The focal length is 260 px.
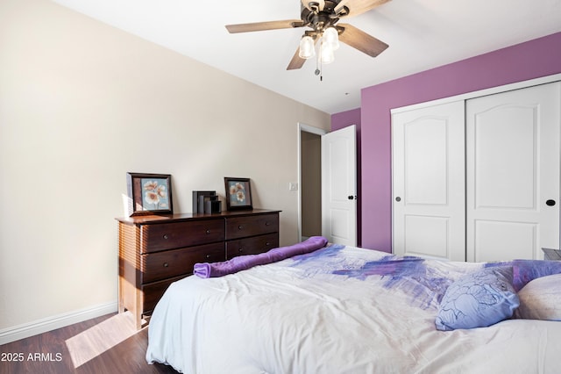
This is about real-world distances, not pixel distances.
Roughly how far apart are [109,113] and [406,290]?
262cm

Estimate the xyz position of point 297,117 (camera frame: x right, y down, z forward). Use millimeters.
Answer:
(272, -1110, 4145)

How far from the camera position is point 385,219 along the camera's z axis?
351cm

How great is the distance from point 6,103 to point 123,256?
1378 mm

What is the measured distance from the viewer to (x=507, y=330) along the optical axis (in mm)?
788

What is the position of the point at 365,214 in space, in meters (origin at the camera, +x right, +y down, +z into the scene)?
(1.22, 0.39, 3.71)

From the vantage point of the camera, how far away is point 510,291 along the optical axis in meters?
0.91

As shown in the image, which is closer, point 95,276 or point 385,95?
point 95,276

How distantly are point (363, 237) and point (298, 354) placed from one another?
10.2 feet

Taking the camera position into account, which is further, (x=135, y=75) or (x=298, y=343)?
(x=135, y=75)

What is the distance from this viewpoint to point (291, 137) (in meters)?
4.04

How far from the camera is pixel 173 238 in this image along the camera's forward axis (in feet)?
6.97

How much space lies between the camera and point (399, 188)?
11.1 ft

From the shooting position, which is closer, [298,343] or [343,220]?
[298,343]

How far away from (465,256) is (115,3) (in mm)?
4113

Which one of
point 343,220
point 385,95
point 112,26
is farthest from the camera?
point 343,220

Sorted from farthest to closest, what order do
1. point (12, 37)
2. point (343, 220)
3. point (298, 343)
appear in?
point (343, 220) > point (12, 37) > point (298, 343)

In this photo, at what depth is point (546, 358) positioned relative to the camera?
25.1 inches

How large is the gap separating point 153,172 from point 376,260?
2.15m

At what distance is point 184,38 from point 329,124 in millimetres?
2952

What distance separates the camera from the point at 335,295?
120 centimetres

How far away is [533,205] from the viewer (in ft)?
8.32

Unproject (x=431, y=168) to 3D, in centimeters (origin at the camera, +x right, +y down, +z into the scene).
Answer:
(182, -23, 314)
